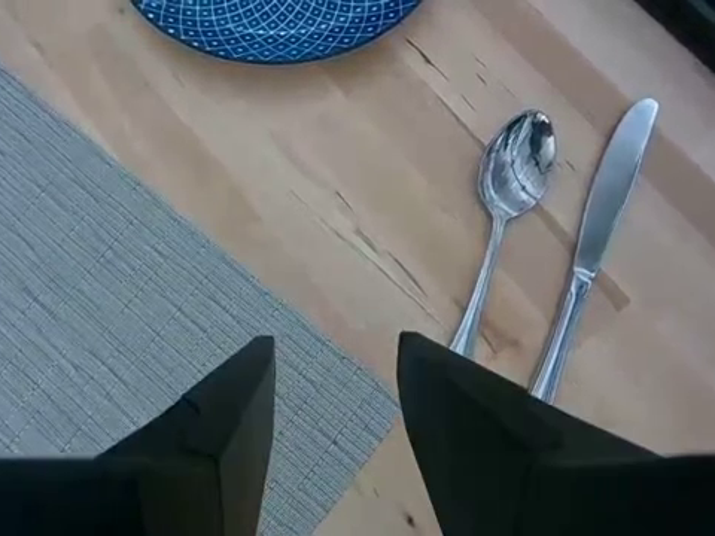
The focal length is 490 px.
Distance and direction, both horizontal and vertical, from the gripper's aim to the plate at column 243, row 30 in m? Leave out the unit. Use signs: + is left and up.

[+0.037, +0.089]

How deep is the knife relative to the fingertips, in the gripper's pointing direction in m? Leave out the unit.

0.185

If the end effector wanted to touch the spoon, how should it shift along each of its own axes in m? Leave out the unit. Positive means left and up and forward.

[-0.116, +0.019, +0.174]

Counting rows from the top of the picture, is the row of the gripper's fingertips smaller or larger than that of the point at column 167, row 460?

smaller

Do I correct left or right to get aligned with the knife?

right

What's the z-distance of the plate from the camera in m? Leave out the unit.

0.289

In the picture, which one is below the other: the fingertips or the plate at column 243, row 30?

the fingertips

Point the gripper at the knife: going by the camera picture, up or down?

up

